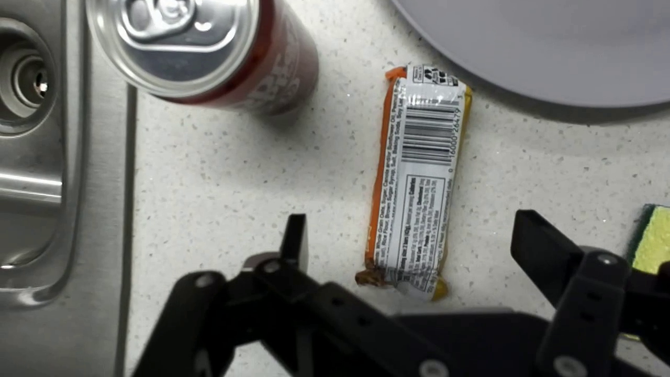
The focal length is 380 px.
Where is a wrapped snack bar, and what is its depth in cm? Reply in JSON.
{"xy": [419, 183], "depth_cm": 19.1}
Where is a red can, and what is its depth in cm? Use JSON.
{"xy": [204, 55], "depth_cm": 11.6}
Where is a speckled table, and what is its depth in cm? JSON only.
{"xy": [235, 183], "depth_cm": 22.8}
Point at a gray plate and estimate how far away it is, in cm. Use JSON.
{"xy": [549, 47], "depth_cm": 19.6}
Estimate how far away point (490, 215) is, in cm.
21.5
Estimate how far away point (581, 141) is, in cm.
20.5
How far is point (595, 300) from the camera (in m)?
0.087
